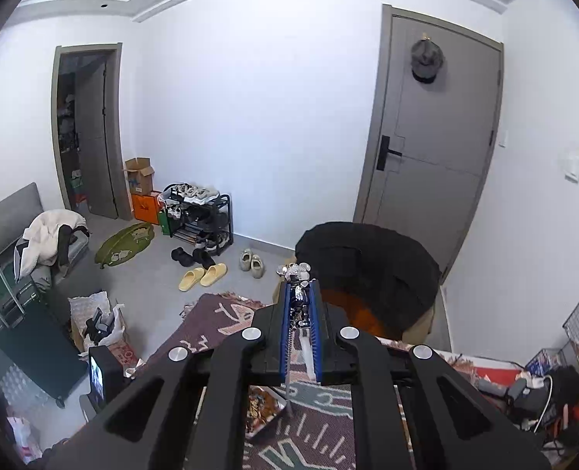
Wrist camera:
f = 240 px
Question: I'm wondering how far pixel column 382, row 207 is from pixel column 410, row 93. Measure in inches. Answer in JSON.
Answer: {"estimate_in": 32.2}

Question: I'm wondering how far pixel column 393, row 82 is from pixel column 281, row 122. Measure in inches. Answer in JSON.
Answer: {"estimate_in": 32.3}

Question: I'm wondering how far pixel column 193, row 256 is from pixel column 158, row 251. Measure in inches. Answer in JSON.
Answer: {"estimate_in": 15.8}

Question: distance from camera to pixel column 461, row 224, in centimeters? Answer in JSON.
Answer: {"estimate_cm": 141.6}

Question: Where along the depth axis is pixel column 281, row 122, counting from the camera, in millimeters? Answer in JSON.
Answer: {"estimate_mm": 1555}

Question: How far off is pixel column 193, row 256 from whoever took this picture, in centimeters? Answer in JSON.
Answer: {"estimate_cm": 190.9}

